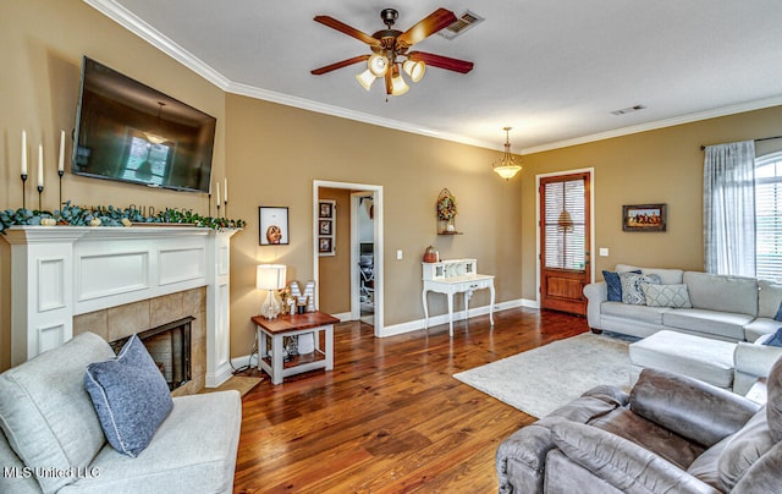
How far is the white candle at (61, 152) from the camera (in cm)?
210.2
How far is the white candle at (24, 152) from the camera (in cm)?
187.9
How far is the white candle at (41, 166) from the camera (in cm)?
198.5
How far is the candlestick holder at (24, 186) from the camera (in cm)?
195.0
